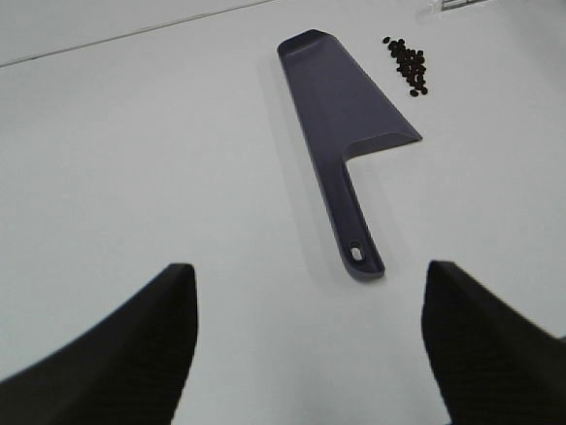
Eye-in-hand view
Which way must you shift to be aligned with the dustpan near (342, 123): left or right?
right
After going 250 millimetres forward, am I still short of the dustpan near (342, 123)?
yes
